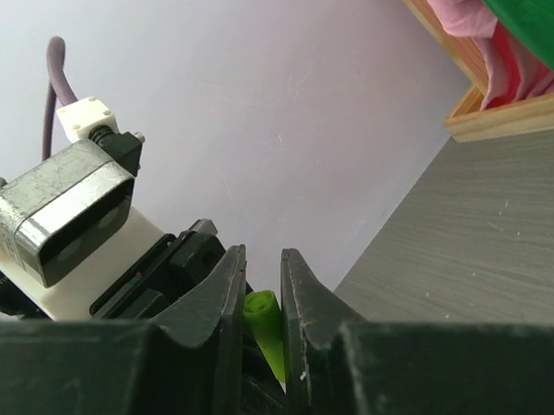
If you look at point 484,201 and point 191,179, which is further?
point 191,179

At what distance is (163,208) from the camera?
0.717 metres

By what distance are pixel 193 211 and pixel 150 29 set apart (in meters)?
0.333

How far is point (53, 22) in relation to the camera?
0.655m

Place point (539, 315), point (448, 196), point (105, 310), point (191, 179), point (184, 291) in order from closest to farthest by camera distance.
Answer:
point (105, 310), point (184, 291), point (539, 315), point (448, 196), point (191, 179)

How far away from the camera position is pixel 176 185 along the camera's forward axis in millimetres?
722

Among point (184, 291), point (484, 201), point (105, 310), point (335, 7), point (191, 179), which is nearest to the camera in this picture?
point (105, 310)

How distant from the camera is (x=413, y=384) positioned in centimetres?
3.1

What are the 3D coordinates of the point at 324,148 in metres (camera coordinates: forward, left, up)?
(0.797, -0.094, 0.117)

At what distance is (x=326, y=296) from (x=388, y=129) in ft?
2.599

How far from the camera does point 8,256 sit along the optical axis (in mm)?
135

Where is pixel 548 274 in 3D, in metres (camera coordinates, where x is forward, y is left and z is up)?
(0.406, -0.277, -0.068)

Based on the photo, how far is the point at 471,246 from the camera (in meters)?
0.515

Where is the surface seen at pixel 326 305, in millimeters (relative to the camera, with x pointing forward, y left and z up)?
(90, -11, -22)

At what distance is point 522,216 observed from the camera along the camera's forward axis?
48.3 centimetres

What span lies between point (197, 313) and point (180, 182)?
26.08 inches

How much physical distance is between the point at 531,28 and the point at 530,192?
0.628 feet

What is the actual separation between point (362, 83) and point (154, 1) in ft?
1.391

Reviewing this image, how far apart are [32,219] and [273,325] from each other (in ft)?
0.266

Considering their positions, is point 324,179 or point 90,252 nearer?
point 90,252

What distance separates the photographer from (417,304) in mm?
524

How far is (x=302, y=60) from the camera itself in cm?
77.7

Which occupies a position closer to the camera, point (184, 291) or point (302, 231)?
point (184, 291)
